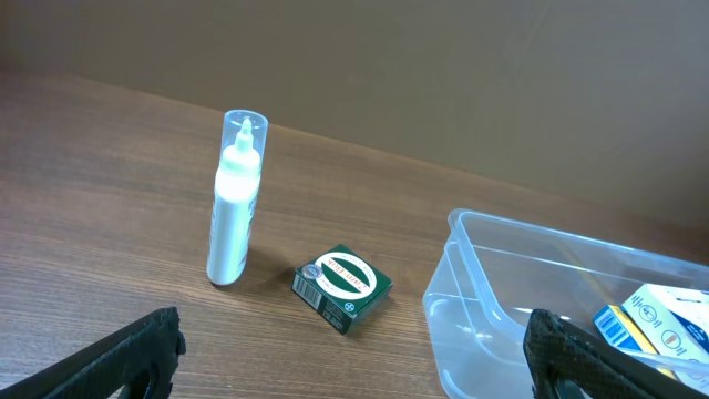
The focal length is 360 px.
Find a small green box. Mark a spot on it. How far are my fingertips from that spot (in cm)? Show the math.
Where the fingertips would meet: at (351, 327), depth ≈ 9.5 cm
Small green box: at (340, 286), depth ≈ 29.7 cm
Forward = object depth - fingertip depth = 29.7 - 9.5 = 20.2 cm
Right of the fingertips ≈ -1.1 cm
Down from the fingertips ≈ 3.7 cm
Distance = sqrt(forward^2 + right^2 + down^2) = sqrt(20.2^2 + (-1.1)^2 + 3.7^2) = 20.6 cm
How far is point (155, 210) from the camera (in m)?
0.349
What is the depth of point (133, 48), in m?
0.525
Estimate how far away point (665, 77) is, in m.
0.570
